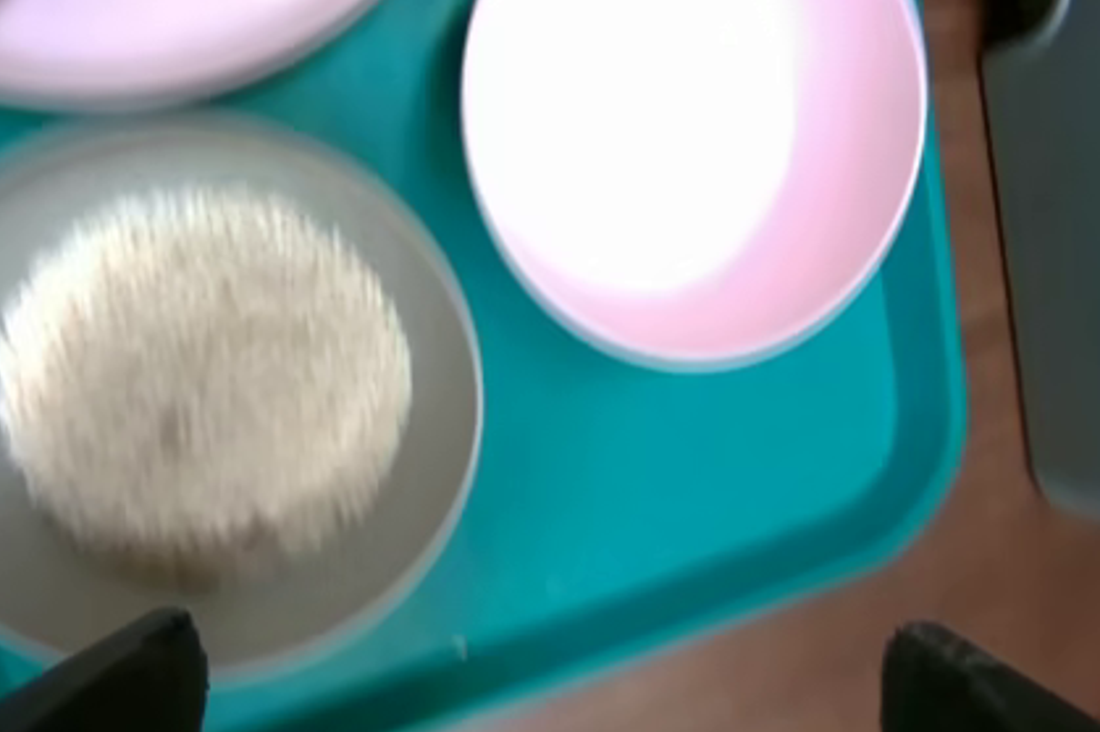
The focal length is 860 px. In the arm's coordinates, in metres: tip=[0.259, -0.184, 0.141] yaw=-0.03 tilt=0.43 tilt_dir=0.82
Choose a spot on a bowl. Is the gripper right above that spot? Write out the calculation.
Bowl: at (694, 51)
Going straight down, the gripper lands at: (397, 417)
Gap right in the picture ≈ 0.081 m
Gap up in the picture ≈ 0.096 m
Picture right, in the arm's axes = (cos(yaw), sin(yaw)) = (cos(-0.03), sin(-0.03)) = (1.000, -0.030)
Picture up, in the arm's axes = (-sin(yaw), cos(yaw)) = (0.030, 1.000)
Move = gap right × picture right + gap up × picture up = 0.081 × (1.000, -0.030) + 0.096 × (0.030, 1.000) = (0.084, 0.094) m
New position = tip + move = (0.259, -0.184) + (0.084, 0.094) = (0.343, -0.090) m
Length of the move = √(0.084² + 0.094²) = 0.126 m
Lined up (within 0.02 m)? 0.126 ≥ 0.02, so no
